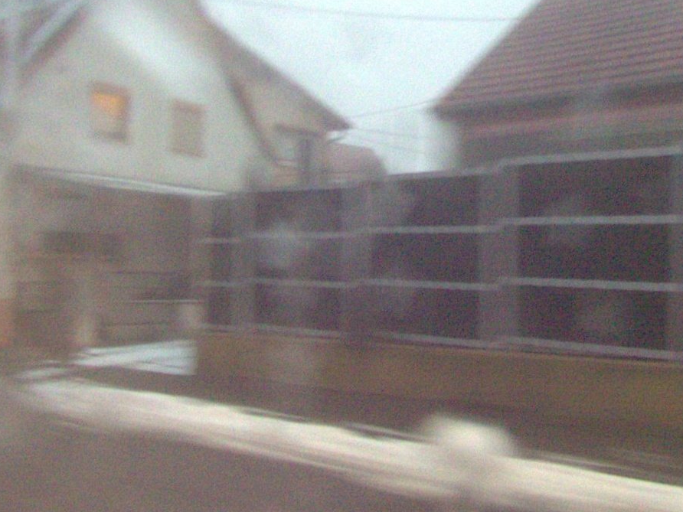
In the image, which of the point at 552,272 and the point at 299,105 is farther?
the point at 552,272

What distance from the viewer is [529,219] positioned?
738 cm

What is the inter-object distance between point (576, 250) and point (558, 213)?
1.31 feet

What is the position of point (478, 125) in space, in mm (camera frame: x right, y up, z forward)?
(2503, 2292, 13909)

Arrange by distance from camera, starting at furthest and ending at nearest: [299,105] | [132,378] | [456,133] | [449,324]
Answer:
[456,133] > [132,378] > [449,324] > [299,105]

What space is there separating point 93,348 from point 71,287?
3.90 meters

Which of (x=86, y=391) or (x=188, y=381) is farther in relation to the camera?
(x=188, y=381)

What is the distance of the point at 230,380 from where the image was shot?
9.93m

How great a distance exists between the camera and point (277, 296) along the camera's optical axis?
9.60 m

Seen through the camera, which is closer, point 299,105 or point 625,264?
point 299,105

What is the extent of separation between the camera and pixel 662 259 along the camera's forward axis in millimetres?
6600

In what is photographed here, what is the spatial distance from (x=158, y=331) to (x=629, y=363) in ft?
33.6

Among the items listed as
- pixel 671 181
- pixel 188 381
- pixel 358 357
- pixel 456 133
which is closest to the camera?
pixel 671 181

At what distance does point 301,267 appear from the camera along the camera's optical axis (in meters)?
9.36

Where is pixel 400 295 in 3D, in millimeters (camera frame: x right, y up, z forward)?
(655, -432, 8464)

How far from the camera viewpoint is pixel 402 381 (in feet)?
27.1

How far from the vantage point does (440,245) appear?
807 cm

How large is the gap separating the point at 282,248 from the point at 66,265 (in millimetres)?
9338

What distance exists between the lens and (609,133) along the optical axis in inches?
531

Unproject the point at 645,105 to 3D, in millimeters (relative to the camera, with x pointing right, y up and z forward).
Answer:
(4698, 2243, 11836)

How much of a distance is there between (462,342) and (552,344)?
3.39ft

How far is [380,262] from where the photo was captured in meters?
8.67

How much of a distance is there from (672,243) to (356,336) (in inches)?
142
